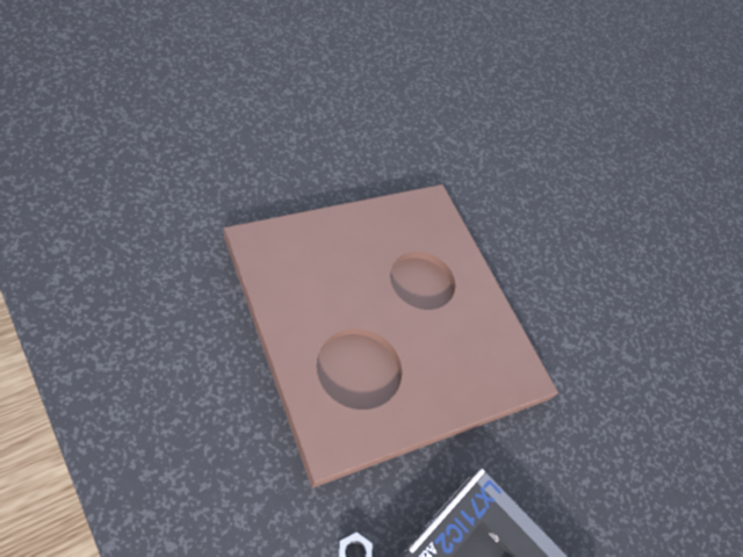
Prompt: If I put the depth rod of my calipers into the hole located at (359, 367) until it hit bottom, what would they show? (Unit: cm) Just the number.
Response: 0.6

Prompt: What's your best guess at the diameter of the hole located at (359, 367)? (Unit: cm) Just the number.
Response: 4.0

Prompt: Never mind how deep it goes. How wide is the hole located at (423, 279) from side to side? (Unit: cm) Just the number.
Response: 3.5

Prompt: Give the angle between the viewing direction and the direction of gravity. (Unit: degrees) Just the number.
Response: 34

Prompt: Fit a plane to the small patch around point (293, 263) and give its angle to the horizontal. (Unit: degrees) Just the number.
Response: 0

